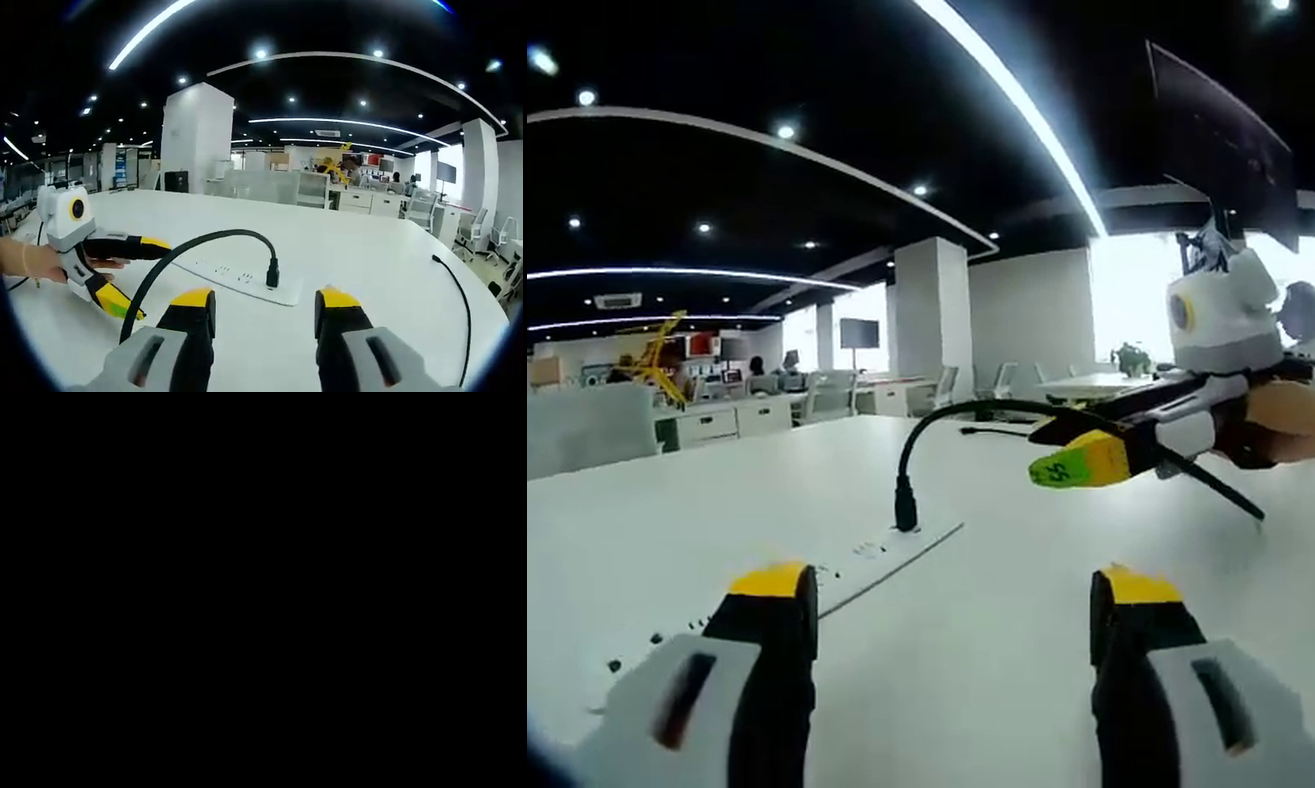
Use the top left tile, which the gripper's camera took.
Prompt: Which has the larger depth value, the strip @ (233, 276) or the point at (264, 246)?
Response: It's the point at (264, 246).

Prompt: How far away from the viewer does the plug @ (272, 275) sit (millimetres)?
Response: Roughly 218 mm from the viewpoint.

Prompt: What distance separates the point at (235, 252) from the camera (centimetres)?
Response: Depth: 33.1 cm.

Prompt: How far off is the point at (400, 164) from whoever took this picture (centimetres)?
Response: 496.7 cm from the camera.

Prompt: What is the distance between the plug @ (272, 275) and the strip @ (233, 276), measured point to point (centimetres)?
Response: Close to 6.6 cm.

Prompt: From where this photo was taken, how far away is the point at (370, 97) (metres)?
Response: Maybe 2.721 m.

